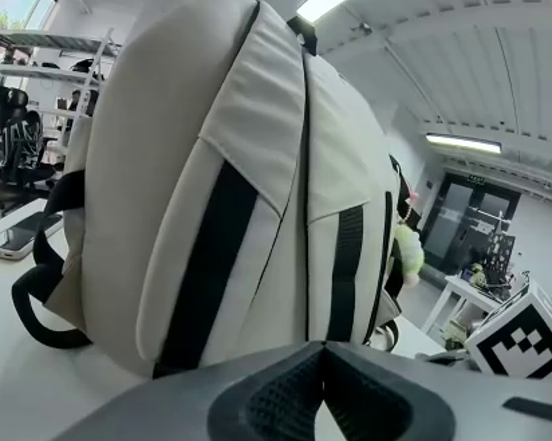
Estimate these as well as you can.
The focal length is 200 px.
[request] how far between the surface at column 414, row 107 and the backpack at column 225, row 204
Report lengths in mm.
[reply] Around 4005 mm, point to point.
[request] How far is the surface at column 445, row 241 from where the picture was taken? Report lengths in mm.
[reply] I'd estimate 3797 mm.
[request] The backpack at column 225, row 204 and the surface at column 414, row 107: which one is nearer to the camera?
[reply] The nearer one is the backpack at column 225, row 204.
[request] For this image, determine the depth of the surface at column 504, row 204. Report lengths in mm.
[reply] It's roughly 2737 mm from the lens.
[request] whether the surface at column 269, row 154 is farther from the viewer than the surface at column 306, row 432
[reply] Yep.
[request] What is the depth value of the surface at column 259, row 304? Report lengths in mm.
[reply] 135 mm, roughly.
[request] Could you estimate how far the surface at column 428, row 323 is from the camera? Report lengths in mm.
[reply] I'd say 1048 mm.
